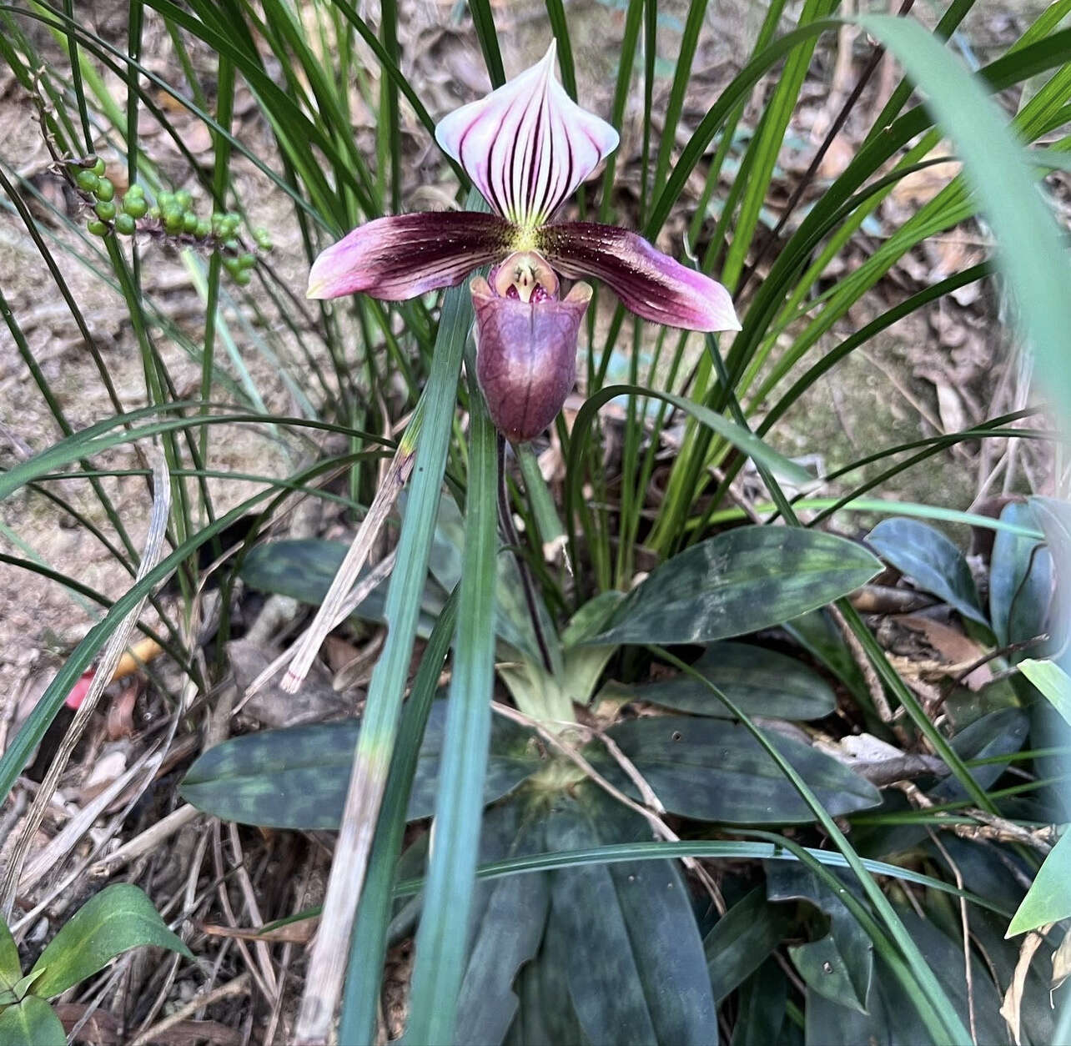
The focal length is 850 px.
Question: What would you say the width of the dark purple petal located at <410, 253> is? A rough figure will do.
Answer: 0.02 meters

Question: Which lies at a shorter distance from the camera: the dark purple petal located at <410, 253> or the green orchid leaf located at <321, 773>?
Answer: The dark purple petal

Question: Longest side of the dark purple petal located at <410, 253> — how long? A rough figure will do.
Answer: 0.05 meters

